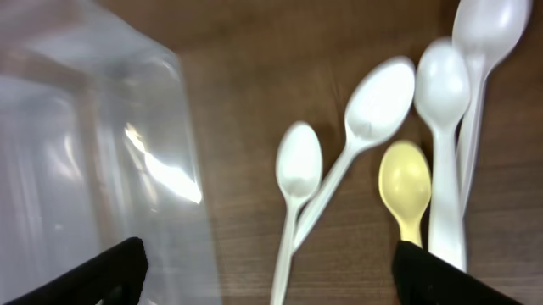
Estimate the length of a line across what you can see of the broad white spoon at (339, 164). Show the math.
Actual size ≈ 14.6 cm
Edges: (296, 229), (409, 60)
Apparent size = √((409 - 296)² + (229 - 60)²) = 203 px
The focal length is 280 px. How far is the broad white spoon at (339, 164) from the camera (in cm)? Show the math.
Distance = focal length · actual size / apparent size = 280 · 14.6 / 203 = 20.1 cm
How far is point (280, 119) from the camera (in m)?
0.223
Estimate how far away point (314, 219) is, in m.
0.215
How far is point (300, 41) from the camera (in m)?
0.216
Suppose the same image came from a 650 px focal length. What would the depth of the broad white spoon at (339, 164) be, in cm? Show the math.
Distance = focal length · actual size / apparent size = 650 · 14.6 / 203 = 46.7 cm
